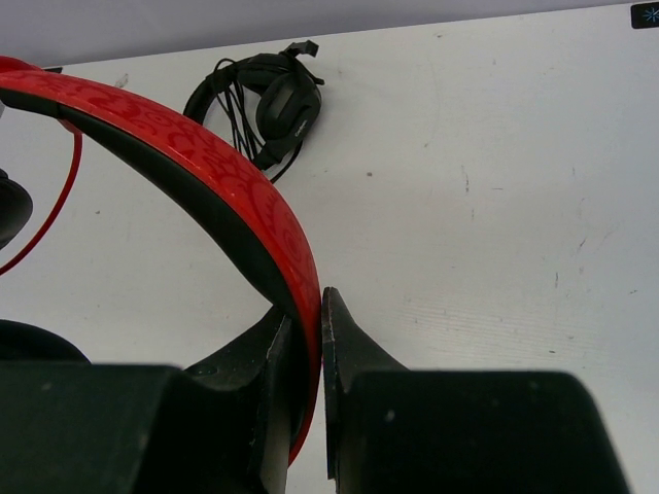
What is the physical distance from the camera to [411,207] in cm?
45.6

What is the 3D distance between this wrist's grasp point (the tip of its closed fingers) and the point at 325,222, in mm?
336

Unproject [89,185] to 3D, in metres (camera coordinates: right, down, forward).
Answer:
(-0.371, -0.104, 0.617)

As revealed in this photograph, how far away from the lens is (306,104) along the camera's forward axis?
0.476m

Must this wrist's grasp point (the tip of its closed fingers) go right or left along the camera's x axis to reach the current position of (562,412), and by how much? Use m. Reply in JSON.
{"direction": "right", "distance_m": 0.025}

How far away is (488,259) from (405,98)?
0.228 meters

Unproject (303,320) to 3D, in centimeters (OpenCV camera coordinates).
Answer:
(-0.7, 1.8, 11.0)

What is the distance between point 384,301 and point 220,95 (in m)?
0.382

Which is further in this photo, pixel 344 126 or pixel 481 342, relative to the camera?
pixel 344 126

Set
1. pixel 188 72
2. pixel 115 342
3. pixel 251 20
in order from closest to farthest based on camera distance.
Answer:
pixel 115 342 < pixel 251 20 < pixel 188 72

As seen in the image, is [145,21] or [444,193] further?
[145,21]

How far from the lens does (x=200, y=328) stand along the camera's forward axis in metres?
0.488

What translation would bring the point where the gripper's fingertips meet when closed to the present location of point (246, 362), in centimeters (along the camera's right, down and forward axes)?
(-1.1, 0.6, -6.7)

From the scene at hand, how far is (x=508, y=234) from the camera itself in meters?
0.417

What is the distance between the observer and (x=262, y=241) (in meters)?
0.102

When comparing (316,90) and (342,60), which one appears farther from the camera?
(342,60)

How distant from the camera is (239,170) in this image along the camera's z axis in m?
0.107

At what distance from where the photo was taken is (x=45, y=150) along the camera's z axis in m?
0.671

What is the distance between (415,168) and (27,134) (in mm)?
679

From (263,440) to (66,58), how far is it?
34.56 inches

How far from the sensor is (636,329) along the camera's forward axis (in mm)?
360

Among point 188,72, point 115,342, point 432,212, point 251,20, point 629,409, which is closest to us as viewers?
point 629,409

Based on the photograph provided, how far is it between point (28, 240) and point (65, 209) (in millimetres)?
78

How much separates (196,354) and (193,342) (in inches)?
0.62

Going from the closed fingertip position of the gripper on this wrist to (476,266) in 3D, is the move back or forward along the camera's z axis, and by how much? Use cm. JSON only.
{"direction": "forward", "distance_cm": 26.7}

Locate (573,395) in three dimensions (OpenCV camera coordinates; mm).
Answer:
(20, 12, 33)

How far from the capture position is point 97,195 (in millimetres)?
605
